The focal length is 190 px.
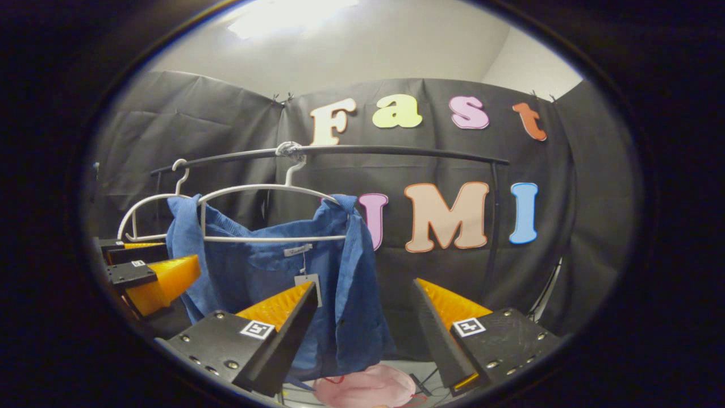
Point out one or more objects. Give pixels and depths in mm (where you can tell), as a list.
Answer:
- rail post (493, 227)
- pink hamper (365, 387)
- garment (266, 283): 260 mm

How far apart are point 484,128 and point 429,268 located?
2.492 feet

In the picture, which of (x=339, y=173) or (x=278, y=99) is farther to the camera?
(x=278, y=99)

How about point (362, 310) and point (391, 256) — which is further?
point (391, 256)

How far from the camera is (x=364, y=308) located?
1.170 ft

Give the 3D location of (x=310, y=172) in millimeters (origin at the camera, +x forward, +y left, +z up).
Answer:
(857, 257, 178)

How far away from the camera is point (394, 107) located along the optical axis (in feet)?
2.55

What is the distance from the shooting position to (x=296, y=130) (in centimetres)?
91.8

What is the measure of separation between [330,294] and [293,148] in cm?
33.5

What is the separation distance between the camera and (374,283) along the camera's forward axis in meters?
0.36

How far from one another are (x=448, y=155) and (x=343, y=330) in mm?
487

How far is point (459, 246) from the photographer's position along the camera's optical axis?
24.94 inches

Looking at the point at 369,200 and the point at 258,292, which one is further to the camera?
the point at 369,200

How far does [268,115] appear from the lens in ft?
2.91

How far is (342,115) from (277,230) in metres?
0.80

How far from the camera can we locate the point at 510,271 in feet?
1.79

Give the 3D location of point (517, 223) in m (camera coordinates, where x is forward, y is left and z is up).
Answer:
(0.541, -0.646, -0.087)

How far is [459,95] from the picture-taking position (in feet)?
2.26
